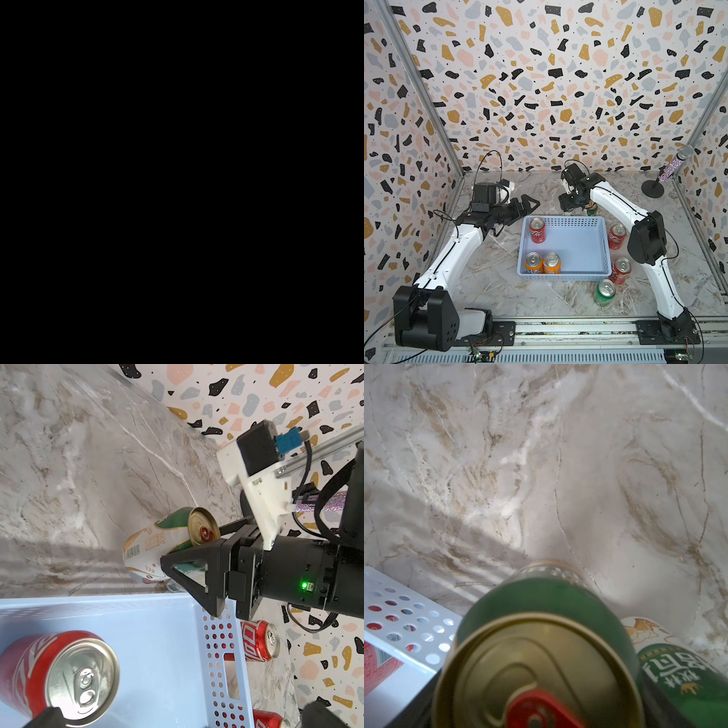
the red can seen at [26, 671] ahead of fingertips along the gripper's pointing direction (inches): 2
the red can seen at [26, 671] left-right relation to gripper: left
